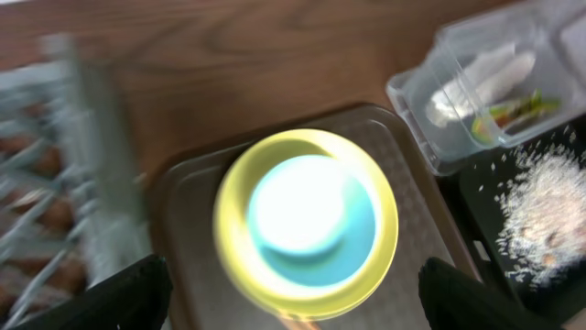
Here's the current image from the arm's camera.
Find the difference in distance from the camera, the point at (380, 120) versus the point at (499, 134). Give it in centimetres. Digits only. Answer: 10
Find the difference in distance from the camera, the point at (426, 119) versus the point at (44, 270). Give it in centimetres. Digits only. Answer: 13
